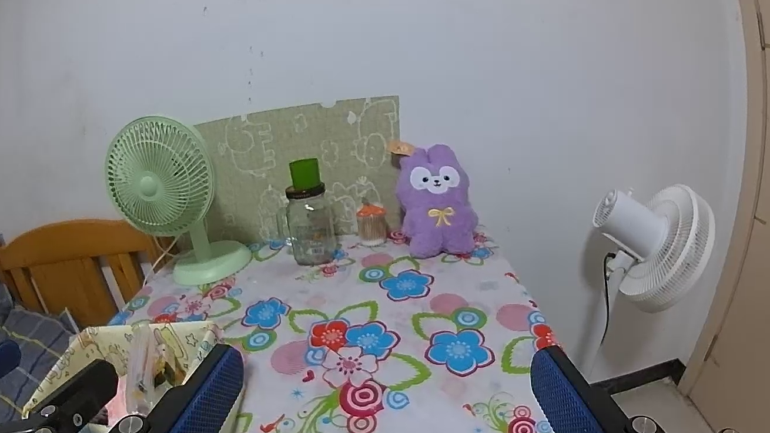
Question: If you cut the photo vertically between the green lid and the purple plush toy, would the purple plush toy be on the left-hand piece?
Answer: No.

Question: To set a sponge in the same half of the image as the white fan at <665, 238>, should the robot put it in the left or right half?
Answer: Right.

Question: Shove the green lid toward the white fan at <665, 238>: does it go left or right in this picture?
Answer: Right.

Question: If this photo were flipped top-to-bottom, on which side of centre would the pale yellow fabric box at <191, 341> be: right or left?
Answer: Left.

